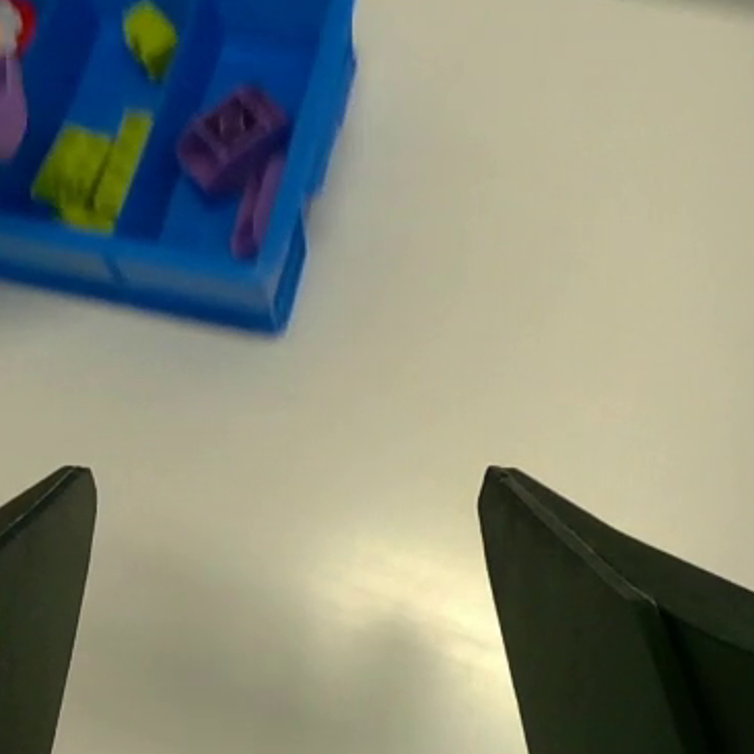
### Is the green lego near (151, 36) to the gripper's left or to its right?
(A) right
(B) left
(B) left

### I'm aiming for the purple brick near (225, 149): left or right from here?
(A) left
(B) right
(A) left

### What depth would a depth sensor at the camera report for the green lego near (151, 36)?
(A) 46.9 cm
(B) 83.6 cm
(A) 46.9 cm

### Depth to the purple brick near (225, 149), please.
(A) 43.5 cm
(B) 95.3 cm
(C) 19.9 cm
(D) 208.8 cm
(A) 43.5 cm

